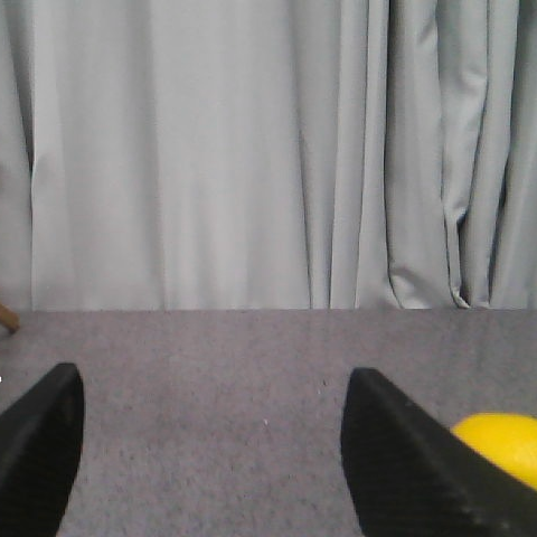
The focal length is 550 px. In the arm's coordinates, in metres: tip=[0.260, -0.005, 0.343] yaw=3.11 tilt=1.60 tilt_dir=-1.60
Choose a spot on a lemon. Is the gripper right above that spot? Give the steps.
Lemon: pixel (521, 444)
Where the gripper would land: below the image
Error right in the image: about 0.187 m
Error up in the image: about 0.188 m
Image right, in the arm's axes = (cos(yaw), sin(yaw)) = (cos(3.11), sin(3.11)) = (-1.000, 0.032)
Image up, in the arm's axes = (-sin(yaw), cos(yaw)) = (-0.032, -1.000)
Move = error right * image right + error up * image up = 0.187 * (-1.000, 0.032) + 0.188 * (-0.032, -1.000) = (-0.193, -0.182) m
Target = tip + move = (0.260, -0.005) + (-0.193, -0.182) = (0.067, -0.187) m
Distance to move = sqrt((-0.193)^2 + (-0.182)^2) = 0.265 m
Lined up (within 0.02 m)? 0.265 >= 0.02, so no
